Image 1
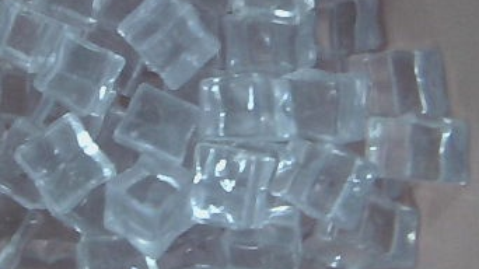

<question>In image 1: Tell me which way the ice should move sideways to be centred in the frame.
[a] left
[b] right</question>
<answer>a</answer>
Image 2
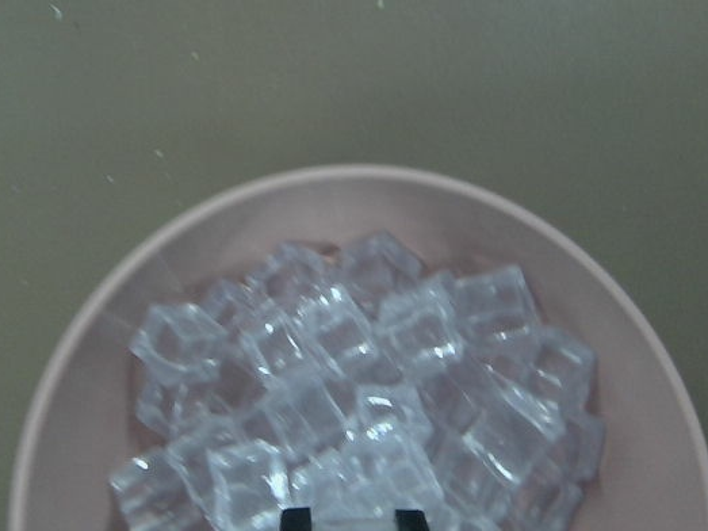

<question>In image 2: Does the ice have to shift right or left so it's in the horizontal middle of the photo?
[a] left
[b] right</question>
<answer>b</answer>
